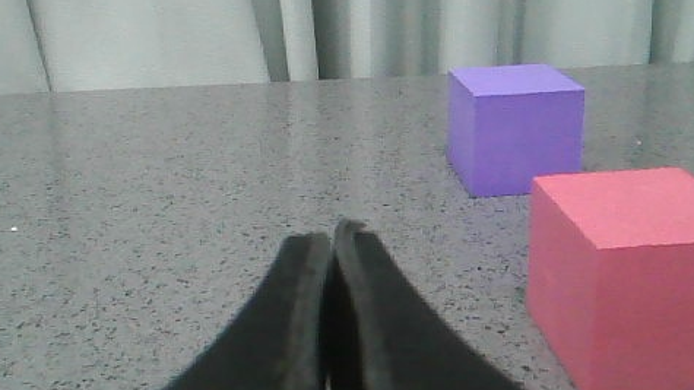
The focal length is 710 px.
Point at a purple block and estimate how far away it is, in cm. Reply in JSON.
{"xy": [513, 116], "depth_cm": 38.7}
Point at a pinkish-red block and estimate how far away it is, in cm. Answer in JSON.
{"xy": [650, 269], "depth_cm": 22.8}
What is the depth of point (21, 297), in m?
0.32
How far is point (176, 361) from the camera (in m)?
0.27
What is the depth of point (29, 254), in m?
0.36
